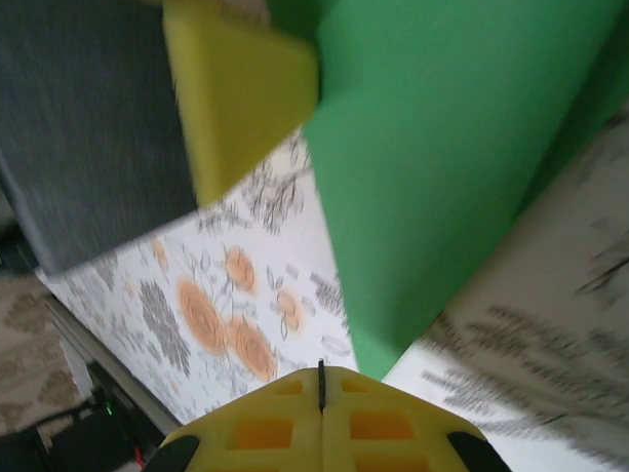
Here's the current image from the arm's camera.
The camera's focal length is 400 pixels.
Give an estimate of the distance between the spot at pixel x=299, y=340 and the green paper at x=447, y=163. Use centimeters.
8.6
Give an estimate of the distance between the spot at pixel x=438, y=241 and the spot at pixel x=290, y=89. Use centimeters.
4.5
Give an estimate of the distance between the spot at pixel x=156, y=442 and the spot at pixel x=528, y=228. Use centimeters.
36.4
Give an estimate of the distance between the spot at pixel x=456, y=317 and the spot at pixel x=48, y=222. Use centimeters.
8.5
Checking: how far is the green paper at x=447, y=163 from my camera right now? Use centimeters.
7.9
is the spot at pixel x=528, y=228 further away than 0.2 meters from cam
No.
